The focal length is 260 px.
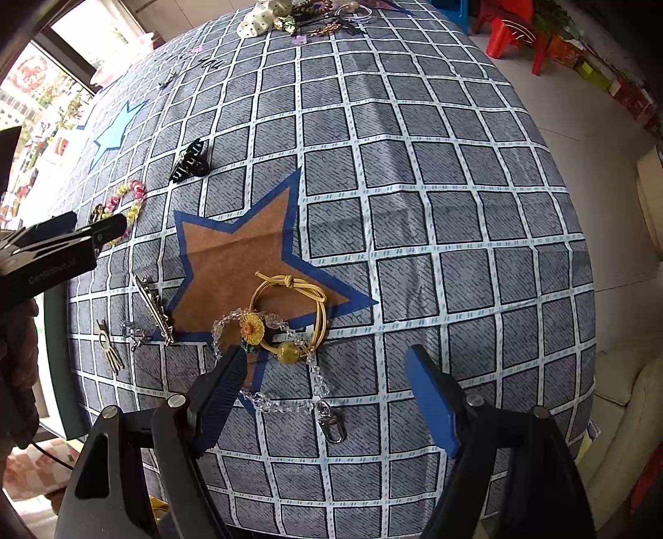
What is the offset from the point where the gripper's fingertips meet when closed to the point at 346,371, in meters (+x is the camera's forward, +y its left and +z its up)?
(0.013, -0.011, -0.015)

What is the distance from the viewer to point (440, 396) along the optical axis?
2.98 inches

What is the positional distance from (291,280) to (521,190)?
0.183 m

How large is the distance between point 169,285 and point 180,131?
0.519 feet

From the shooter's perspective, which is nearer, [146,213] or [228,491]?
[228,491]

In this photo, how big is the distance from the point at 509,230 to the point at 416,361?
11.8cm

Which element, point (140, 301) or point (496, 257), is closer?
point (496, 257)

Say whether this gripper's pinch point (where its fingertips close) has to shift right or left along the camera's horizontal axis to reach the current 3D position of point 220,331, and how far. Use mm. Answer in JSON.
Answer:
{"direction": "left", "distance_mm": 69}

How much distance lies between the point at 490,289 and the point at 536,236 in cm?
6.1

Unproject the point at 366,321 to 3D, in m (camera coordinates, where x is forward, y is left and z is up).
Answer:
(0.143, -0.024, -0.022)

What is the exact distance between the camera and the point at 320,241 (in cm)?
15.5

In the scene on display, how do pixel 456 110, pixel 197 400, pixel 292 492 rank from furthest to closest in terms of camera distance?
pixel 456 110 → pixel 292 492 → pixel 197 400

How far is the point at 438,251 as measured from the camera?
145mm

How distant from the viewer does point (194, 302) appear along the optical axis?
0.163m

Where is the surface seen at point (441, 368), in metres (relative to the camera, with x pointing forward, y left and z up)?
(0.134, -0.069, -0.051)

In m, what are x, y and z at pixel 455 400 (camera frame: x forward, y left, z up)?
(0.072, -0.045, -0.040)

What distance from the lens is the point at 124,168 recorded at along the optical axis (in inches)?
7.95

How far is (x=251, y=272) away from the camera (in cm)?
15.9

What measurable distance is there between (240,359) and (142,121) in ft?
1.076

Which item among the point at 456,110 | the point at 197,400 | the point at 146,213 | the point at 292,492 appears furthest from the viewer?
the point at 146,213

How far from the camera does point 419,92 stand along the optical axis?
0.538 feet

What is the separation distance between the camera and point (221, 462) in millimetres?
144

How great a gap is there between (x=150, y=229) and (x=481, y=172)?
0.882ft

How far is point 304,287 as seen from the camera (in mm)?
144

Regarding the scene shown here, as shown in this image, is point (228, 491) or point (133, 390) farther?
point (133, 390)

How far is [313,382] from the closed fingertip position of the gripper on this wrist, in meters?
0.028

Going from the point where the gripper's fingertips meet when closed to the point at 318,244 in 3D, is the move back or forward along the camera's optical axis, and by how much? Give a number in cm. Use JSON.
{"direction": "forward", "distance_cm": 2.6}
